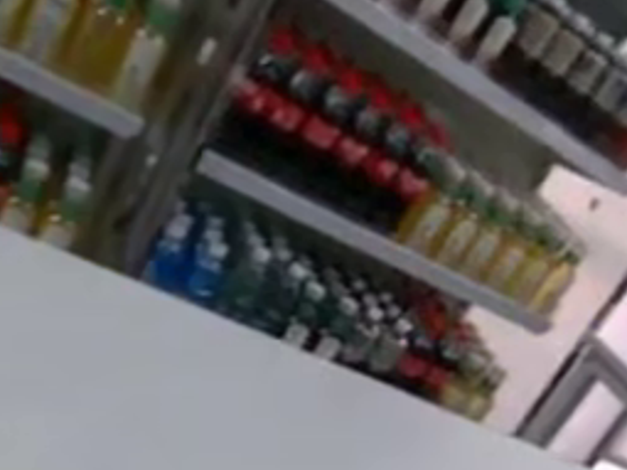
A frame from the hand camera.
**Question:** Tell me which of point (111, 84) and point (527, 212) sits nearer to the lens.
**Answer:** point (111, 84)

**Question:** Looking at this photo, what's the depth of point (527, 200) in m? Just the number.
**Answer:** 1.8

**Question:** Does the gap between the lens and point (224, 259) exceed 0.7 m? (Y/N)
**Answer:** Y

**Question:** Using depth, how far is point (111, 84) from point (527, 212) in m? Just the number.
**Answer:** 0.9

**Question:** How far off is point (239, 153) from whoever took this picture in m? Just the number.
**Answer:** 1.5

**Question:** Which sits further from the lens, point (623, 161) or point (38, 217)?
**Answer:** point (623, 161)

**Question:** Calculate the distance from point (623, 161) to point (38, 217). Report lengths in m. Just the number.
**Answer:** 1.2

